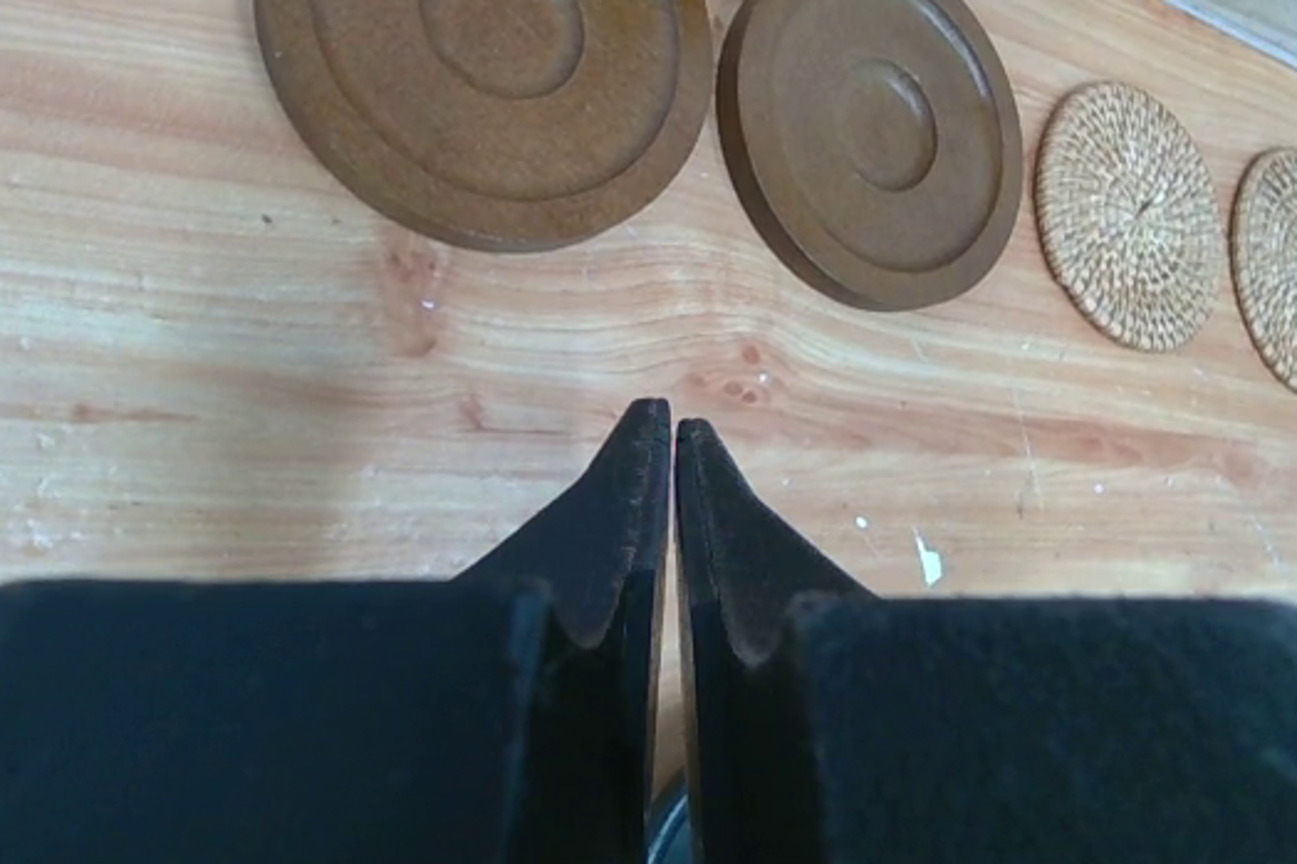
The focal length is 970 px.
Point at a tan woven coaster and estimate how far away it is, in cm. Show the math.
Position in the image: (1129, 221)
Edge pixels: (1102, 86), (1152, 351)
Span in pixels = √((1152 − 1102)² + (351 − 86)²) = 270 px
Real span ≈ 9.5 cm
Distance = focal length × real span ÷ span in pixels = 970 × 9.5 ÷ 270 = 34.1 cm
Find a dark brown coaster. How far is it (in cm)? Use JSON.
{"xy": [486, 40], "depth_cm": 22.4}
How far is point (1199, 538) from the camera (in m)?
0.34
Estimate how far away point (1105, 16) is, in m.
0.36
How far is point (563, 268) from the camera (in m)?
0.23
